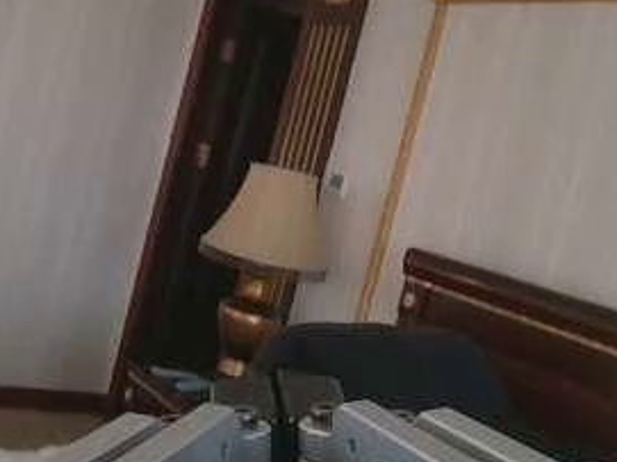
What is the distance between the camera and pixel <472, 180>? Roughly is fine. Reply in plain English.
Depth: 255 centimetres.

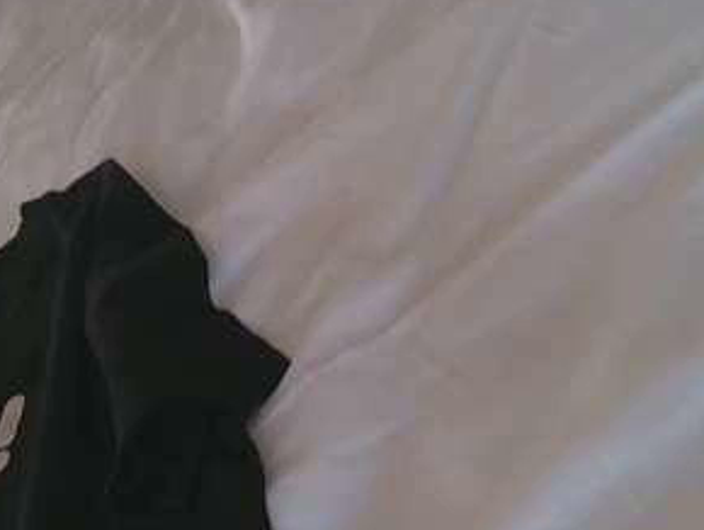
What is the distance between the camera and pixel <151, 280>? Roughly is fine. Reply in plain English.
Depth: 47 centimetres.

